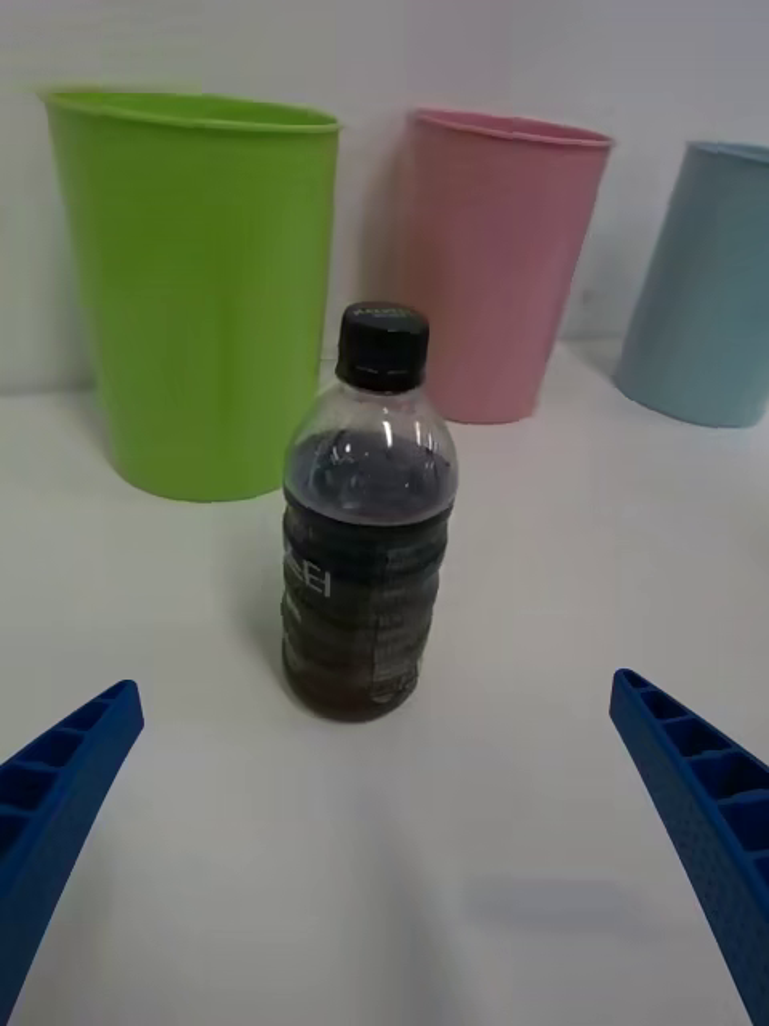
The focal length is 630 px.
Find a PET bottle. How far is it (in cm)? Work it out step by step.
Location: (369, 529)
Edge pixels: (283, 498), (447, 527)
Size in pixels = √((447 − 283)² + (527 − 498)²) = 167 px
Real size ≈ 6.4 cm
Depth = focal length × real size ÷ size in pixels = 630 × 6.4 ÷ 167 = 24.1 cm
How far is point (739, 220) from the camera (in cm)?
50.3
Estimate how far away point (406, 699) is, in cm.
29.9
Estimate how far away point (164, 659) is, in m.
0.308
